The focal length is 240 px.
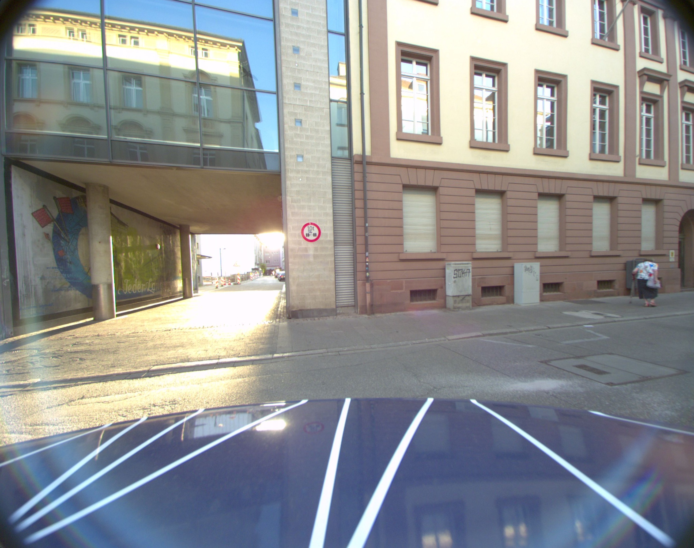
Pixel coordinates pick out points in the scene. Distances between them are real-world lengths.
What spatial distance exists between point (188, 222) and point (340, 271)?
10.2m

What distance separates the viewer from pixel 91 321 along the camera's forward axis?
7.51 m

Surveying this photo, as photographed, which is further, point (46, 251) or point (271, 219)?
point (271, 219)

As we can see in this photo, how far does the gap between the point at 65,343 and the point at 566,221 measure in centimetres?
1561

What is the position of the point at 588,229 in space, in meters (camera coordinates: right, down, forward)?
(9.26, -1.83, 9.42)

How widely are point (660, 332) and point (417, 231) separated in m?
6.24

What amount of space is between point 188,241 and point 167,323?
8244 millimetres

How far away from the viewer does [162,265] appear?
41.3 ft

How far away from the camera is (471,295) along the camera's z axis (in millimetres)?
8182

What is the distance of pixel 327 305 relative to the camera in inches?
281

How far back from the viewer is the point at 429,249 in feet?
26.4

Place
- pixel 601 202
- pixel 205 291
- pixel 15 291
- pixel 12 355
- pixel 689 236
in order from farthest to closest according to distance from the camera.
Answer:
pixel 205 291 > pixel 689 236 > pixel 601 202 > pixel 15 291 > pixel 12 355

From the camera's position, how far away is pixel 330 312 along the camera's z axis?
23.5ft

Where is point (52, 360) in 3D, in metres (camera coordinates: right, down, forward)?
(-5.77, 1.63, 4.76)

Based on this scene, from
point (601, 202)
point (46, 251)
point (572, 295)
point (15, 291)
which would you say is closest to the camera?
point (15, 291)

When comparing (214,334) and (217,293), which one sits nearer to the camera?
(214,334)

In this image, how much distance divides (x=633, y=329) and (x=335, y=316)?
7599 mm

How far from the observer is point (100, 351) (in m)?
5.11

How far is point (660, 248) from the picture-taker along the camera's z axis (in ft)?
34.6

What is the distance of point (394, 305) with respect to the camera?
24.7ft

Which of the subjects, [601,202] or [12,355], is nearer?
[12,355]

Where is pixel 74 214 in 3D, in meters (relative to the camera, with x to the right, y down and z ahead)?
(-8.43, -1.92, 7.50)

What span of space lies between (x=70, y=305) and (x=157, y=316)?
2.19 m
